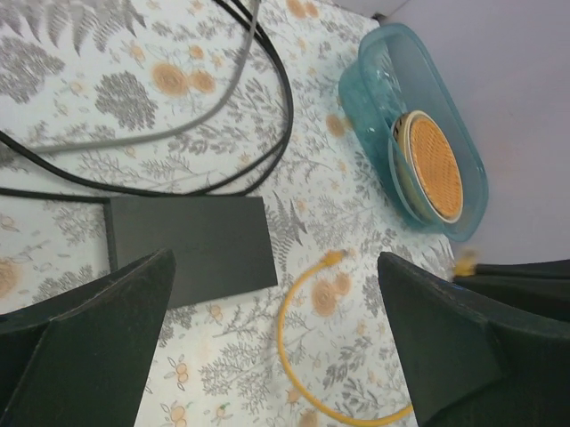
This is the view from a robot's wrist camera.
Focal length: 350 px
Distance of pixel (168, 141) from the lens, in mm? 360 mm
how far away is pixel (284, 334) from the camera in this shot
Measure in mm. 392 mm
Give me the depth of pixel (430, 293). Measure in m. 0.098 m
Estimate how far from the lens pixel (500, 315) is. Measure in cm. 8.0 cm
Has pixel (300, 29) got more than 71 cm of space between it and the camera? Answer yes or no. no
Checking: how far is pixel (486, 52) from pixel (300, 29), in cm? 35.6 cm
